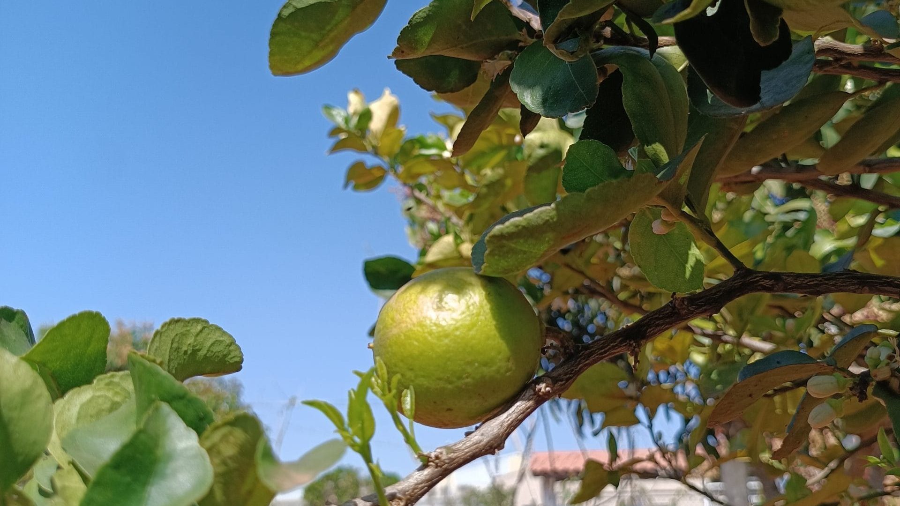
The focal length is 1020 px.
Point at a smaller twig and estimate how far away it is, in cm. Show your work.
Location: (711, 240)
Opposite edges: (679, 211), (745, 270)
Apparent size = √((745 − 679)² + (270 − 211)²) = 89 px
True size ≈ 3.1 cm
Depth = focal length × true size ÷ apparent size = 1020 × 3.1 ÷ 89 = 35.5 cm
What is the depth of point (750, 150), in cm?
43.2
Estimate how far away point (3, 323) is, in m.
0.31
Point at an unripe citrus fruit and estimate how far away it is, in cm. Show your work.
Location: (459, 345)
Opposite edges: (376, 323), (536, 365)
Apparent size = √((536 − 376)² + (365 − 323)²) = 165 px
True size ≈ 5.9 cm
Depth = focal length × true size ÷ apparent size = 1020 × 5.9 ÷ 165 = 36.5 cm
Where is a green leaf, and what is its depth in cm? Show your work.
Location: (565, 220)
Opposite edges: (472, 264), (693, 159)
Apparent size = √((693 − 472)² + (264 − 159)²) = 245 px
True size ≈ 7.3 cm
Depth = focal length × true size ÷ apparent size = 1020 × 7.3 ÷ 245 = 30.4 cm
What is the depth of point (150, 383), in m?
0.26
